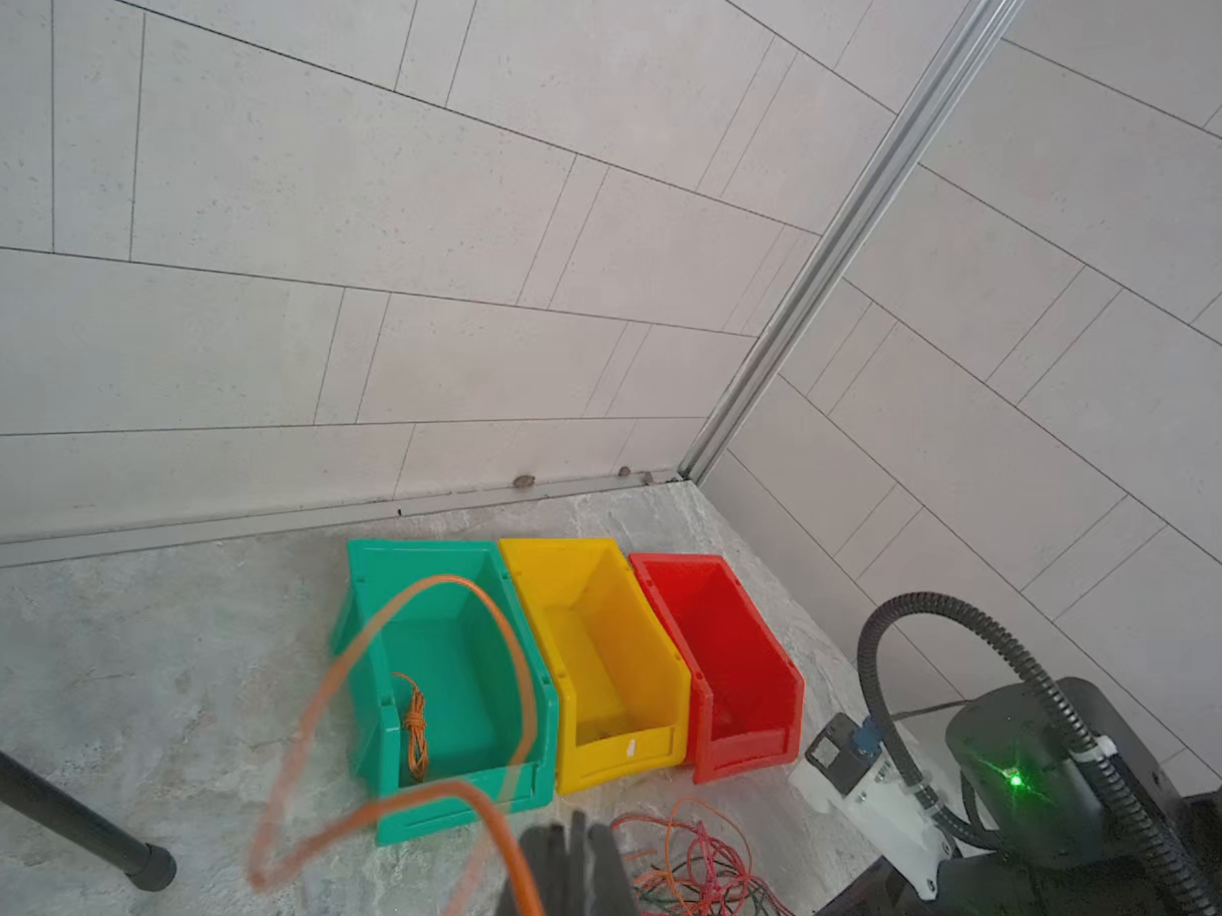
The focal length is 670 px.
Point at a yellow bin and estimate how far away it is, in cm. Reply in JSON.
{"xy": [618, 671], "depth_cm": 57.8}
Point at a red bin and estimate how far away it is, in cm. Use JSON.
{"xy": [745, 701], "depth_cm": 60.6}
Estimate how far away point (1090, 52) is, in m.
0.606
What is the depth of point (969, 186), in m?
0.683
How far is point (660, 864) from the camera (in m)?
0.479
